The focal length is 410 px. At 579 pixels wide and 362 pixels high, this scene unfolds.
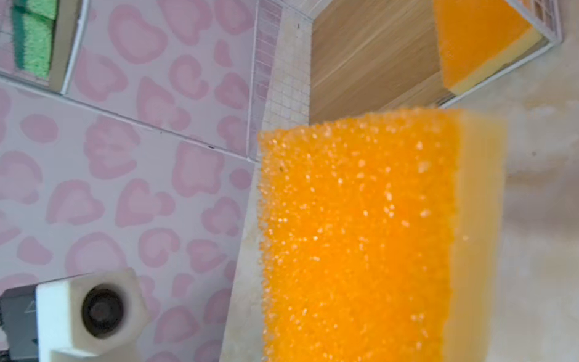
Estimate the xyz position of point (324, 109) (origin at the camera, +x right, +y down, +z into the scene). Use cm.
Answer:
(4.4, -7.4, 48.2)

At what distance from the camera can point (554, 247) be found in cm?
22.6

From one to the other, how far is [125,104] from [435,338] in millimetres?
658

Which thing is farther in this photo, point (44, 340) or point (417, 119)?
point (44, 340)

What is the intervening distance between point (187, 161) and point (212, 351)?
0.298 meters

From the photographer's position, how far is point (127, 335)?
0.198 meters

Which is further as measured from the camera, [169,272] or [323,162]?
[169,272]

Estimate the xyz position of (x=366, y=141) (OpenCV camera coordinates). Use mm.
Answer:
(17, -8, 88)

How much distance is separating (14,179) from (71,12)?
1.314 feet

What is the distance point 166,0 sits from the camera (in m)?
0.695

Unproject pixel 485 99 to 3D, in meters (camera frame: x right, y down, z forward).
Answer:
(0.149, -0.059, 0.299)

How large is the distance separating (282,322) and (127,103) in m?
0.611

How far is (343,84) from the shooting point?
0.456 metres

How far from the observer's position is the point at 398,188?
82 mm

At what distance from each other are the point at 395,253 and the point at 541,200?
212mm

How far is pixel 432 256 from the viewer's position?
0.077m

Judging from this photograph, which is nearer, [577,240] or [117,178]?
[577,240]

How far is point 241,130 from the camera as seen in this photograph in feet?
2.439

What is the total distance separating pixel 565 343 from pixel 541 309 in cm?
2.3

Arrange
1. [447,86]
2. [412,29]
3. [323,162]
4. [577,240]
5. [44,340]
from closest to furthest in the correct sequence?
[323,162], [44,340], [577,240], [447,86], [412,29]

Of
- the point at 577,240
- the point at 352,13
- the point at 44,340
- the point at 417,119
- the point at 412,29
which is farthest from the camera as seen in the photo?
the point at 352,13

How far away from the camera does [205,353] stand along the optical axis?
720 millimetres

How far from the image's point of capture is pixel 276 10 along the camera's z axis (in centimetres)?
71.8
